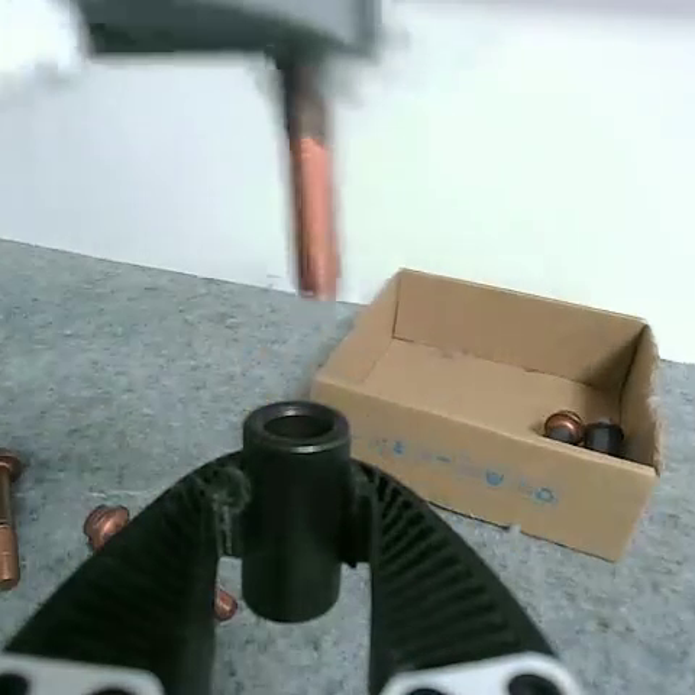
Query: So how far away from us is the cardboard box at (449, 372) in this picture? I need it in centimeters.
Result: Its depth is about 41.2 centimeters.
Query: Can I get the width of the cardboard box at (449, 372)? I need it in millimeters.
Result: It measures about 155 millimeters.
